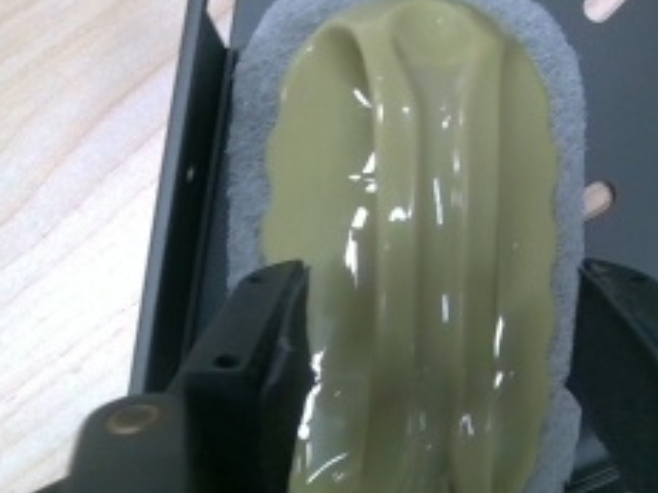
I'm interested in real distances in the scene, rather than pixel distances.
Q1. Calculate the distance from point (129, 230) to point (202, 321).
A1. 29 millimeters

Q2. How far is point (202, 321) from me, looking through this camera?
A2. 155 millimeters

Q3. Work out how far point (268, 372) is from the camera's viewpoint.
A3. 77 millimeters

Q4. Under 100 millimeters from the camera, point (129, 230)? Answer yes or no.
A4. no

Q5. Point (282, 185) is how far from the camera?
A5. 110 millimeters

